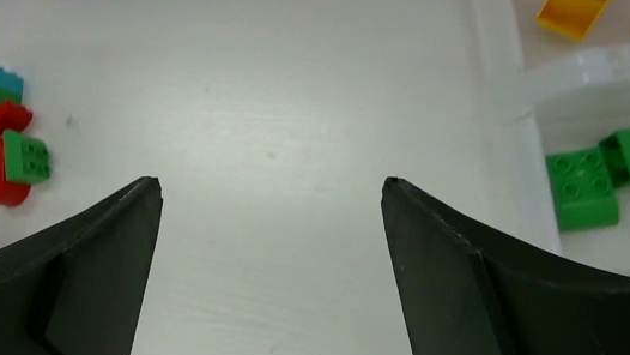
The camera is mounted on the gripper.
> In a list sorted by decreasing x-coordinate, would an object exactly at the image centre come before or after the green brick at (26, 156)?
Before
> To line the green brick at (26, 156) up vertically with the green lego at (580, 180) in the picture, must the green brick at (26, 156) slide to the left?
No
